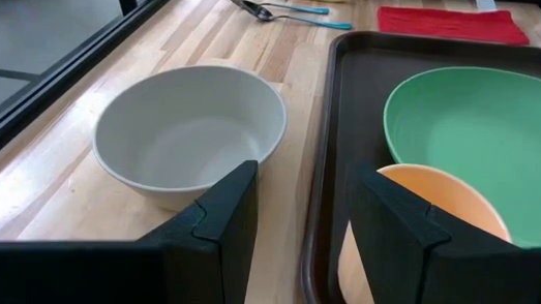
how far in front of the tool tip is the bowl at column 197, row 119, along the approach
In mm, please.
about 264 millimetres
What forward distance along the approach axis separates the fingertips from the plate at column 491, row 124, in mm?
about 266 millimetres
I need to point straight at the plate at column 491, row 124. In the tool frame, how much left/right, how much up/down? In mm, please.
239 millimetres right and 81 millimetres down
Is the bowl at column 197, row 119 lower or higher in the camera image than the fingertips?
higher
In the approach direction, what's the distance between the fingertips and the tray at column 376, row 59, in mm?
about 412 millimetres
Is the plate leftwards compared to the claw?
no
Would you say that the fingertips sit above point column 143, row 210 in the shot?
yes
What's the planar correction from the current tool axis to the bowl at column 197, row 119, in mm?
102 millimetres left and 74 millimetres down
